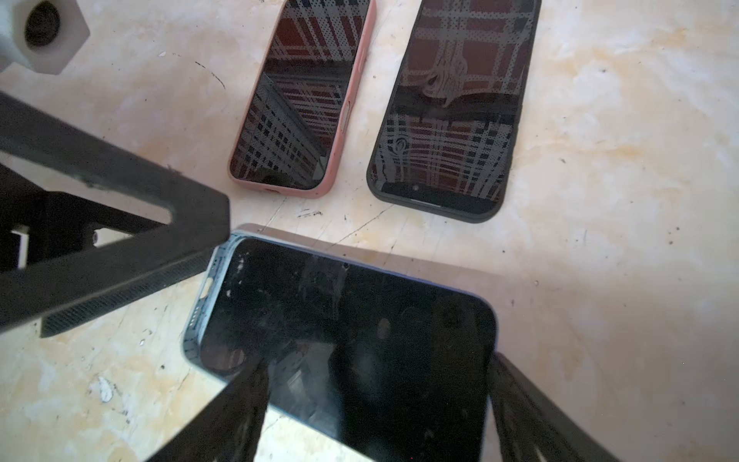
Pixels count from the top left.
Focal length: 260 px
- camera range to the pink-cased phone at [303, 99]: 17.2 cm
- 3D distance between the pink-cased phone at [303, 99] and point [330, 236]: 8.8 cm
- distance camera to point [468, 338]: 10.8 cm
- point [497, 246]-point [122, 318] closer to camera: point [497, 246]
- point [149, 333] camera range: 16.2 cm
- point [194, 249] z-depth: 7.5 cm
- camera depth of point [347, 25]: 17.9 cm
- range to point [330, 236]: 15.4 cm
